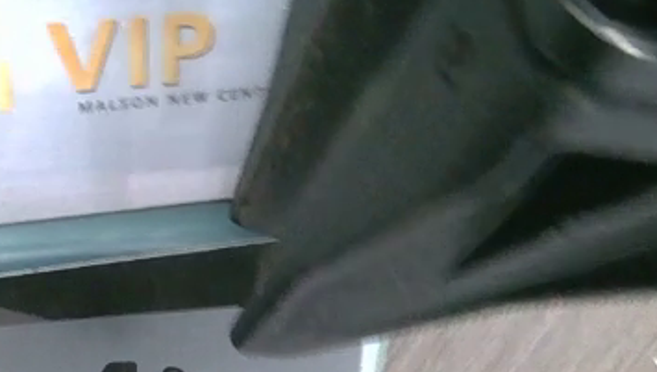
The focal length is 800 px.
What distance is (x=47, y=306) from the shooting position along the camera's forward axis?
0.14m

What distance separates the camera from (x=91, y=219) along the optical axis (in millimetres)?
143

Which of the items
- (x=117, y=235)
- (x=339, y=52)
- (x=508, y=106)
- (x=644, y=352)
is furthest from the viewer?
(x=644, y=352)

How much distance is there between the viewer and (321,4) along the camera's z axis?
0.12 m

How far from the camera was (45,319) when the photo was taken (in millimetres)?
142

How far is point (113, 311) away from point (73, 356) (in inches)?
0.49

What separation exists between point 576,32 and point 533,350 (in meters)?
0.15

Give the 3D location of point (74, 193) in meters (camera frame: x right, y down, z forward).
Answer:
(-0.045, 0.001, 0.139)

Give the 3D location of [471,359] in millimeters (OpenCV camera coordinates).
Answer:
(33, 42, 201)

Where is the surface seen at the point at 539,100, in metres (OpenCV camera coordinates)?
(0.017, -0.007, 0.072)

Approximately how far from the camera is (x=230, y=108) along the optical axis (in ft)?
0.47

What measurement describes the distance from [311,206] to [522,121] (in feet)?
0.14

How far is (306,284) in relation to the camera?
0.12 meters

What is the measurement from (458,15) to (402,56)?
0.01 metres

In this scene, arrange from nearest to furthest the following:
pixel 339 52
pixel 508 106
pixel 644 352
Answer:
1. pixel 508 106
2. pixel 339 52
3. pixel 644 352

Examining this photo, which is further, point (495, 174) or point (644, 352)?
point (644, 352)

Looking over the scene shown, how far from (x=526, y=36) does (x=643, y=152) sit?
0.047 ft

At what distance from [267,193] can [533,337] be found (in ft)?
0.30

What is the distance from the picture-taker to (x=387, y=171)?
0.09 m

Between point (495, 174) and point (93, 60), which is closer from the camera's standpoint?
point (495, 174)

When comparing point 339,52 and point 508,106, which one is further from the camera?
point 339,52

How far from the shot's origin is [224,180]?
15.0cm

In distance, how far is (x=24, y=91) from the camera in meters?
0.13
